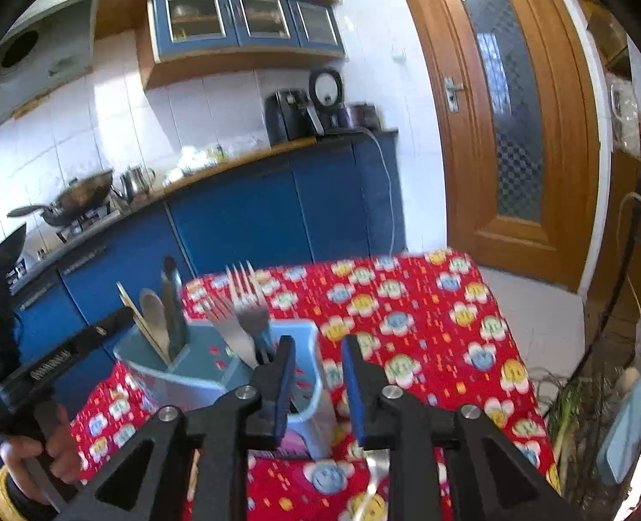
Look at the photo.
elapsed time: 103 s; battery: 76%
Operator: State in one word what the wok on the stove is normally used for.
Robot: cooking
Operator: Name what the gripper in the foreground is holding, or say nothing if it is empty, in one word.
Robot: nothing
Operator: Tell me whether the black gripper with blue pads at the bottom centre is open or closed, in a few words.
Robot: It is open
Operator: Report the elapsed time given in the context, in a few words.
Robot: 103 s
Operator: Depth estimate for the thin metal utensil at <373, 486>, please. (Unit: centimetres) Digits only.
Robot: 14.1
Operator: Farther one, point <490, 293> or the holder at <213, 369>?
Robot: point <490, 293>
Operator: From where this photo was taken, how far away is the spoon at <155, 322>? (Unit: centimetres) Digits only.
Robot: 21.2
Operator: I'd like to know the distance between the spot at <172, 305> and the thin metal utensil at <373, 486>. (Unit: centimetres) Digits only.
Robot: 22.6
